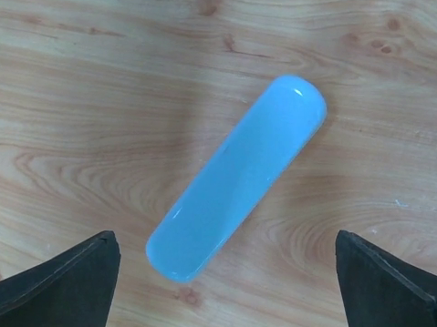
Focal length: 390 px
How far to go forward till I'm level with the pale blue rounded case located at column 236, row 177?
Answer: 3.1 cm
